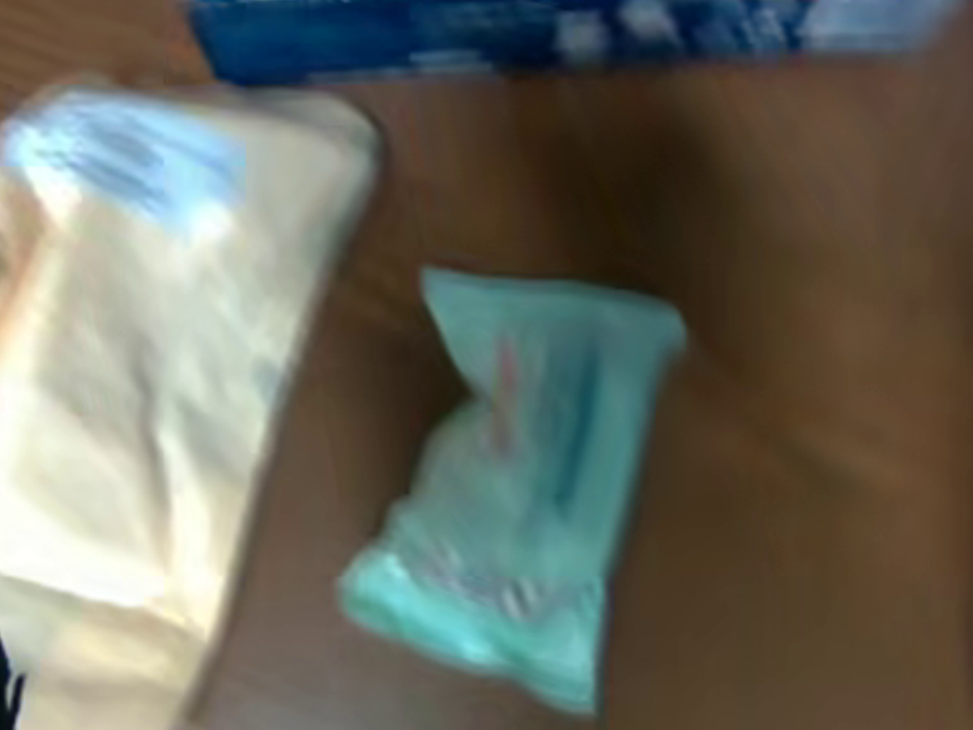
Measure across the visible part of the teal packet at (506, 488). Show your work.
Physical size: about 12.1 cm
Endpoints: (463, 665), (557, 280)
Apparent size = sqrt((557 - 463)^2 + (665 - 280)^2) = 396 px
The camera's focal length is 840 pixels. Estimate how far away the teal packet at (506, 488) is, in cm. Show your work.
Distance = focal length * physical size / apparent size = 840 * 12.1 / 396 = 25.7 cm
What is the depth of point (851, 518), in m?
0.28
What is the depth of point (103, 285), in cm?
25.4
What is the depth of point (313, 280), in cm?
28.8
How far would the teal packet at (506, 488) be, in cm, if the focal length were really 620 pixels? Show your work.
Distance = focal length * physical size / apparent size = 620 * 12.1 / 396 = 18.9 cm
